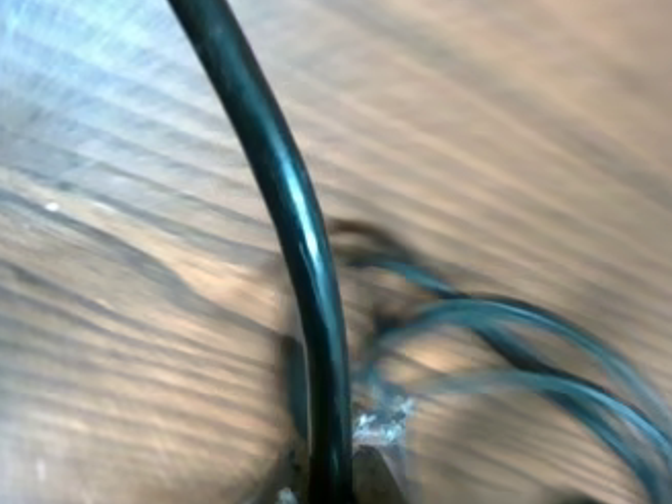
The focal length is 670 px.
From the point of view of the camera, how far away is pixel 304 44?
0.524ft

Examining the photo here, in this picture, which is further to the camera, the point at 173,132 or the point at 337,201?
the point at 337,201

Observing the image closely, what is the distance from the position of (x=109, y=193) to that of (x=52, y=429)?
0.06m

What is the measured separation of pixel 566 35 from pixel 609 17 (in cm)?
2.3

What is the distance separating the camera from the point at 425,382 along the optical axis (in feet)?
0.76

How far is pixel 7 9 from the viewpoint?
0.12 metres

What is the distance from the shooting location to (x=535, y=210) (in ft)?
0.77

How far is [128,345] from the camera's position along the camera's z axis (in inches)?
6.32

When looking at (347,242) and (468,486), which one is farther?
(468,486)

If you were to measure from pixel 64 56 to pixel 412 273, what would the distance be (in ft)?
0.39

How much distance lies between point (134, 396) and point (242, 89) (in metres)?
0.11

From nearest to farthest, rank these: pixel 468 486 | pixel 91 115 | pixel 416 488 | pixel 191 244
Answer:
pixel 91 115
pixel 191 244
pixel 416 488
pixel 468 486

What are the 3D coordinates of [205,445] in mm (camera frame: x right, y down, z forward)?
(-36, 53, 185)

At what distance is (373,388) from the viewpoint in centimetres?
21.7

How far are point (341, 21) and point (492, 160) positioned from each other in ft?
0.24

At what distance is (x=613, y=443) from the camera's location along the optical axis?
0.33 m

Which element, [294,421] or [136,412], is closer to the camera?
[136,412]

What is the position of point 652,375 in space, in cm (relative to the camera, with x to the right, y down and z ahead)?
(16.1, 6.3, 33.7)

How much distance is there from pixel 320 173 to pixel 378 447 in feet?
0.34

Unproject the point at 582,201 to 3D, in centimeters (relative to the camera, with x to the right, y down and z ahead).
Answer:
(9.3, -1.9, 24.9)

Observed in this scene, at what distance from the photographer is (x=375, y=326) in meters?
0.21

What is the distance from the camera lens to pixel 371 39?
170 millimetres

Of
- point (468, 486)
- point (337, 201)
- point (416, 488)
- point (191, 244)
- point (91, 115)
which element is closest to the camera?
point (91, 115)
